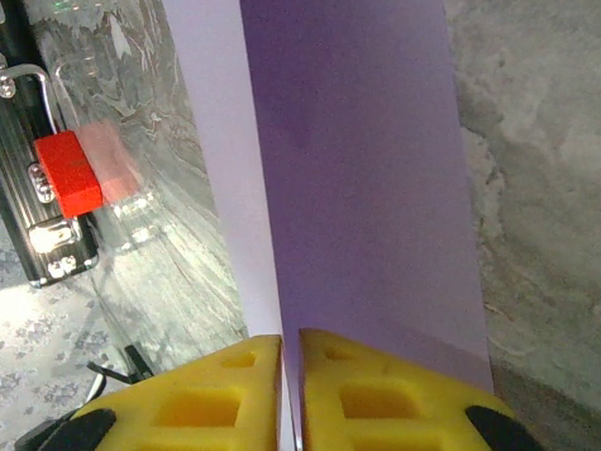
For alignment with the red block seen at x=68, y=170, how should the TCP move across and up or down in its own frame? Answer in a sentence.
The in-plane displacement from the gripper axis to the red block seen at x=68, y=170 amounts to 6.4 inches left and 3.4 inches down.
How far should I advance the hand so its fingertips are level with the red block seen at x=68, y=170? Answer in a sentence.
For the fingertips to be even with the red block seen at x=68, y=170, the arm must advance 10.4 inches.
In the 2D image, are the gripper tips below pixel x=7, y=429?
No.
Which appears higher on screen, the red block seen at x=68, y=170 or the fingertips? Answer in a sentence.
The red block seen at x=68, y=170 is higher in the image.
